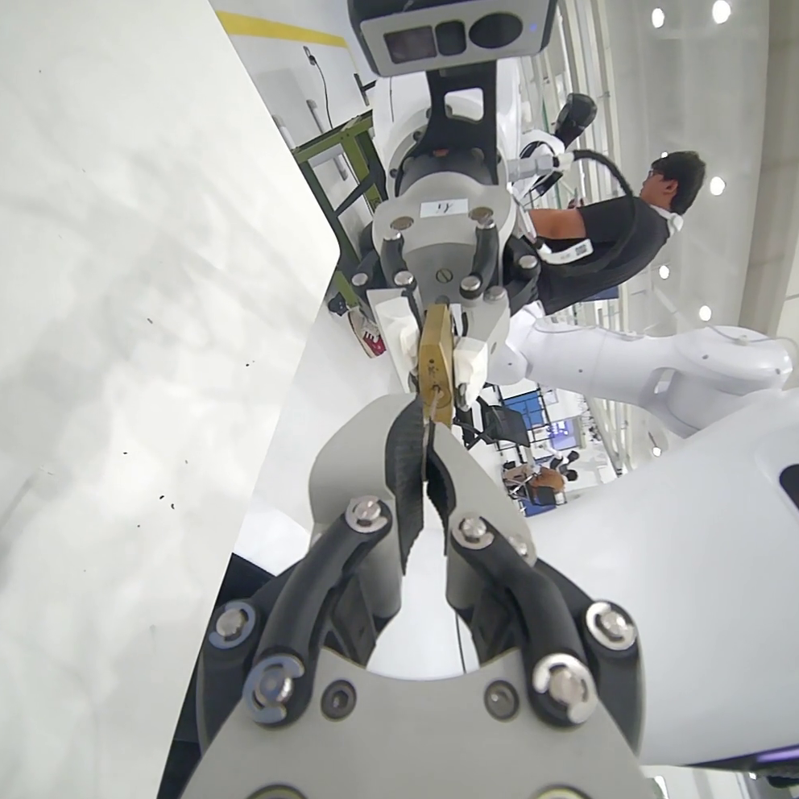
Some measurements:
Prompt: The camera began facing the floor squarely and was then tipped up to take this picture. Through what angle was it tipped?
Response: approximately 71°

